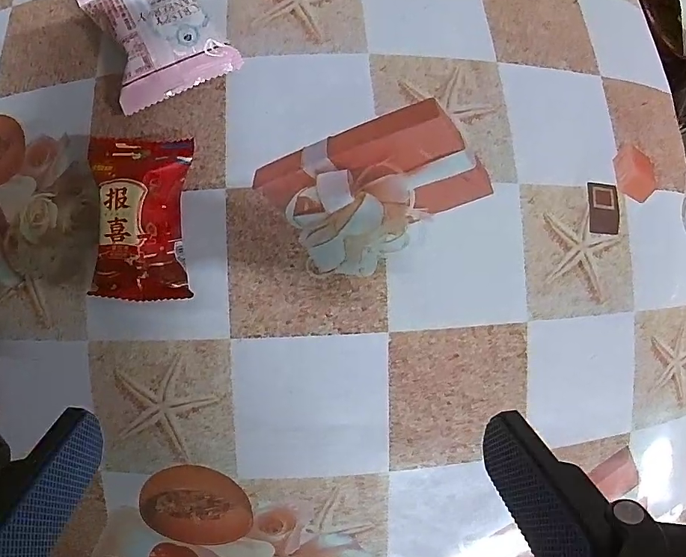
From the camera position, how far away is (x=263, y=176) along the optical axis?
0.196 metres

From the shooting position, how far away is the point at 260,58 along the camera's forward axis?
0.197 meters

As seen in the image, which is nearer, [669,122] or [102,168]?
[102,168]

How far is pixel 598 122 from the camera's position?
0.705 ft

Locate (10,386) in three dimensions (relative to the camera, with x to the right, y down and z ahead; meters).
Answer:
(-0.161, 0.054, 0.180)

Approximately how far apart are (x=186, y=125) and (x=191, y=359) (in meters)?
0.105

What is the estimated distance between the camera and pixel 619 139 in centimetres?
21.6

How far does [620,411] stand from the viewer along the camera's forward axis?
0.211m

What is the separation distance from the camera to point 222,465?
19.0cm

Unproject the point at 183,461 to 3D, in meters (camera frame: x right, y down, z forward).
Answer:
(-0.070, 0.083, 0.188)

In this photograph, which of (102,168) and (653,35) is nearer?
(102,168)

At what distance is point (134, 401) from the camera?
0.613ft

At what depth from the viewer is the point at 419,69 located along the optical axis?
0.205 meters

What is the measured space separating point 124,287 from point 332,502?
13.2 centimetres

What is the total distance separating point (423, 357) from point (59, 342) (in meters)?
0.167

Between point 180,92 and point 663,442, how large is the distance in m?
0.325

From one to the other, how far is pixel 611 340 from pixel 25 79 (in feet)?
1.104

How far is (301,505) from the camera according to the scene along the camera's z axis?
19.3 centimetres

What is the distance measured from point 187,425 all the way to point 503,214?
17.3cm

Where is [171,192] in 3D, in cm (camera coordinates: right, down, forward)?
(-6.9, -3.5, 17.5)
